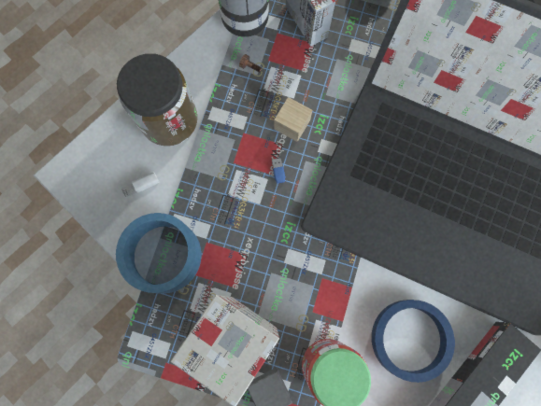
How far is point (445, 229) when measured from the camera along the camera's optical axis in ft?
2.094

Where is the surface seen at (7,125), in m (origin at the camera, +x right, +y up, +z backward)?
(-0.712, 0.210, -1.365)

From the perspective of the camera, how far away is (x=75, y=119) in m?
1.369

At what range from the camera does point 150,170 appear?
668mm

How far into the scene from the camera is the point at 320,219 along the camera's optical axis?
25.22 inches

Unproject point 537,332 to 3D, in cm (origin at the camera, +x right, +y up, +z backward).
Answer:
(32.7, -15.9, -61.3)

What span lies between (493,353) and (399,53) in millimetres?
371

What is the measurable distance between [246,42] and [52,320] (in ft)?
3.019

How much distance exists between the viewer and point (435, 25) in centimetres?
54.9

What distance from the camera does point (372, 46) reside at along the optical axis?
2.298 ft

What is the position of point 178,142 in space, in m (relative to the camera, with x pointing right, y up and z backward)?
(-0.121, 0.080, -0.664)

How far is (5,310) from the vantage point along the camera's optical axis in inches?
50.01

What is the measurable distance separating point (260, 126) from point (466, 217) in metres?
0.294

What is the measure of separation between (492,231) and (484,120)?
5.61 inches

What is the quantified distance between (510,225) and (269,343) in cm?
38.2

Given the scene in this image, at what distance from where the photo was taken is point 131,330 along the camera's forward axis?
0.626 metres

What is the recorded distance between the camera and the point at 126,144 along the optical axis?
0.675 meters
